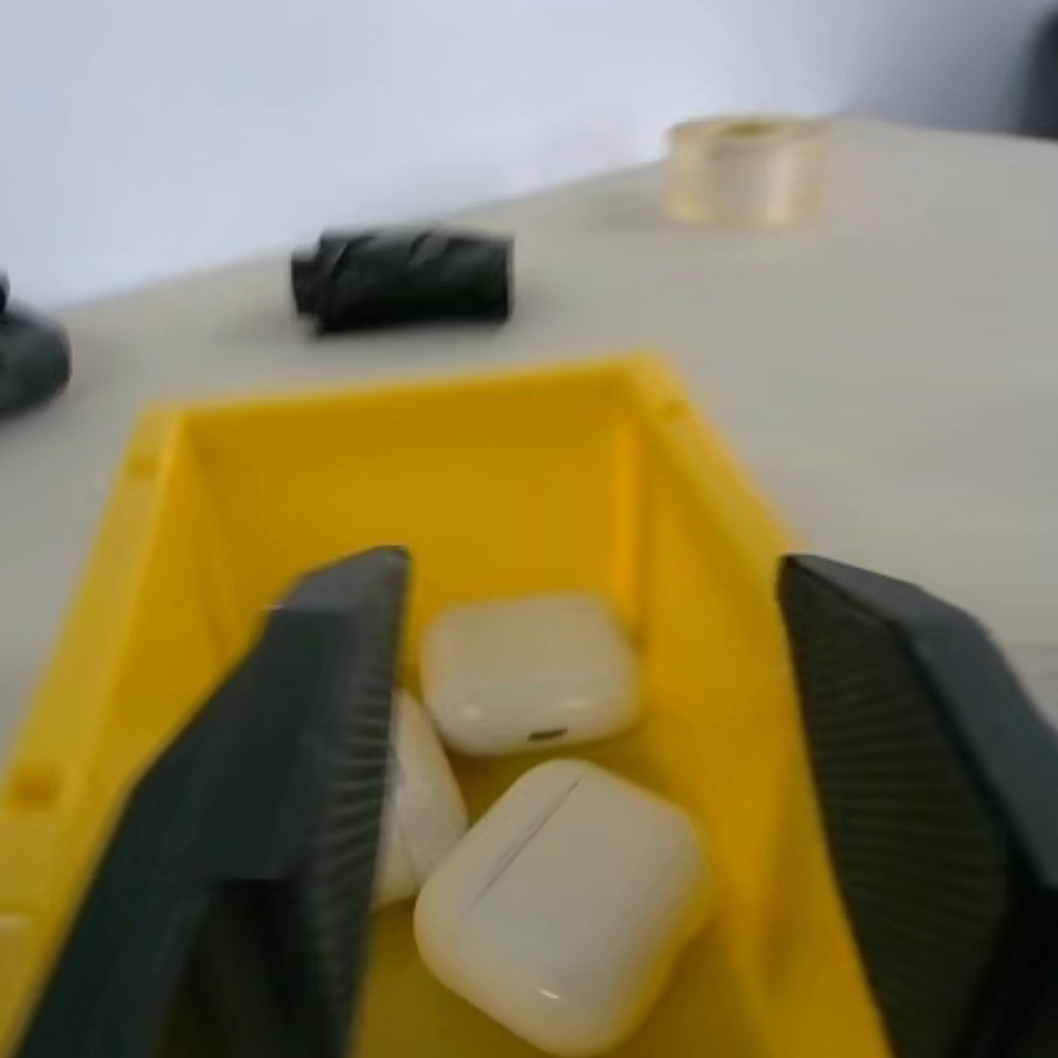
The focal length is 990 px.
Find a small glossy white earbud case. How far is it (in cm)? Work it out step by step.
Location: (563, 907)
Opposite edges: (491, 1017), (643, 789)
Span in pixels = √((643 − 491)² + (1017 − 789)²) = 274 px
Real span ≈ 5.4 cm
Distance = focal length × real span / span in pixels = 990 × 5.4 / 274 = 19.5 cm
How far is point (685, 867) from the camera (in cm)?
18.7
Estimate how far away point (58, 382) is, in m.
0.472
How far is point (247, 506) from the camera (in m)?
0.242
